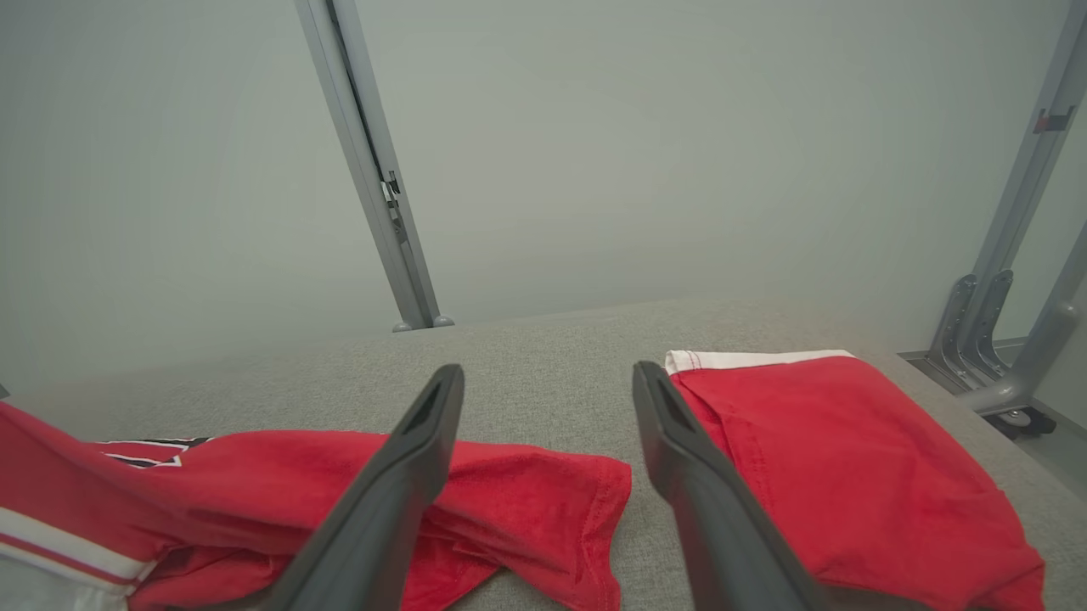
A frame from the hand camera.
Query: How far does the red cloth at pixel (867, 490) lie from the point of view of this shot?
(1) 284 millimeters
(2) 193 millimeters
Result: (2) 193 millimeters
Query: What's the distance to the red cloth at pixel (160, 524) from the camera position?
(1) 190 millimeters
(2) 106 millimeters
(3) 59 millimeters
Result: (1) 190 millimeters
